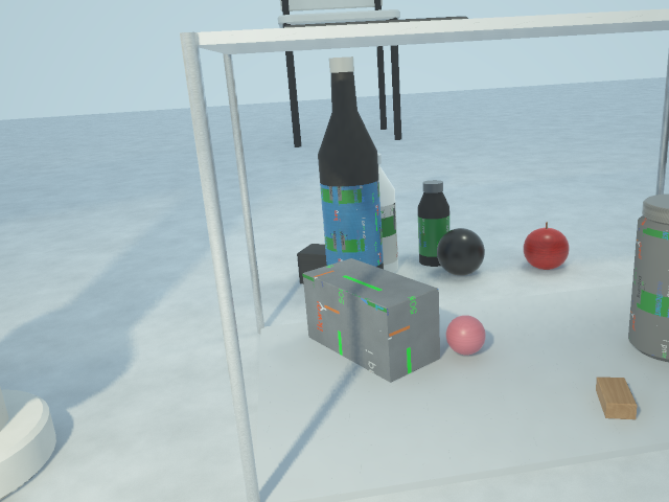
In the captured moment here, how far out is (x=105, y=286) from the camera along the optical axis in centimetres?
91.0

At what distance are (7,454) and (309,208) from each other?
34.79 inches

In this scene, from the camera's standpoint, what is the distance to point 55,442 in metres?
0.529

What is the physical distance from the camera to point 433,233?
0.866 meters

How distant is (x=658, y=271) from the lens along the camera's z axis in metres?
0.533

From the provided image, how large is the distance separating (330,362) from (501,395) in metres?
0.175

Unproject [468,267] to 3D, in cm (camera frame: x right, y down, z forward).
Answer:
(18.3, 2.2, 80.6)

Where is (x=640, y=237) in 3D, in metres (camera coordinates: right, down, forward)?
(0.288, -0.012, 0.549)

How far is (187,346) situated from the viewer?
27.14 inches

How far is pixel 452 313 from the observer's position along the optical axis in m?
0.702

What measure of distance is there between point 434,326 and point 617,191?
0.851 metres

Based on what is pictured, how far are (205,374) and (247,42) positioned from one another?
0.386 m

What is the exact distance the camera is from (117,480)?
473 millimetres

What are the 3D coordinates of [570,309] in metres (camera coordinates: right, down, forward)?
(0.275, 0.068, 0.686)

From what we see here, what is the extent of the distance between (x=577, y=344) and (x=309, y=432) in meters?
0.294

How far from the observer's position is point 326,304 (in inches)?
24.50

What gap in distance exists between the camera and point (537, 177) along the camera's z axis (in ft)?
4.720

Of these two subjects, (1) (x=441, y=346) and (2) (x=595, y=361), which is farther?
(1) (x=441, y=346)

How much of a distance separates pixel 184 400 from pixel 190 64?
0.354 meters
